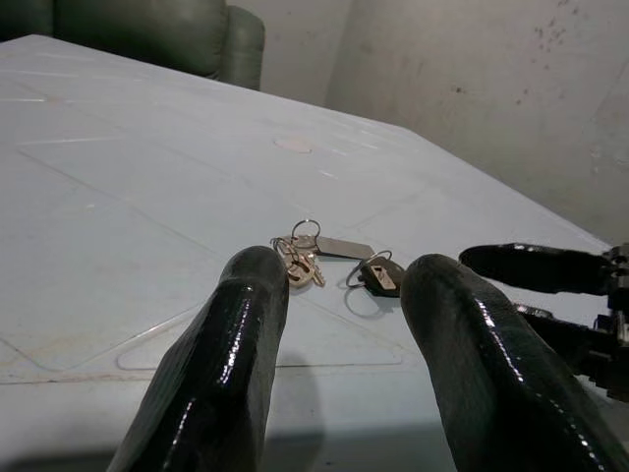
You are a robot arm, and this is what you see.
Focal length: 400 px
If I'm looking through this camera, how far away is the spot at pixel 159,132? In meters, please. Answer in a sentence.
From where the picture was taken, the spot at pixel 159,132 is about 0.408 meters away.
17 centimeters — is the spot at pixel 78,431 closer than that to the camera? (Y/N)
Y
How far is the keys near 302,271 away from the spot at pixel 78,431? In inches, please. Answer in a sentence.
Measured in 3D, the distance from the keys near 302,271 to the spot at pixel 78,431 is 5.4 inches.
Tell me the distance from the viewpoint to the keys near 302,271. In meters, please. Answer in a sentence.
The estimated depth of the keys near 302,271 from the camera is 0.239 meters.
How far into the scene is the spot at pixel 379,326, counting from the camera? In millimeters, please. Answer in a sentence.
Seen from the camera, the spot at pixel 379,326 lies at a depth of 218 millimeters.
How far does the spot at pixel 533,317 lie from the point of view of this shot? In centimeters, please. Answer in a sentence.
The spot at pixel 533,317 appears at a camera distance of 19.6 centimeters.
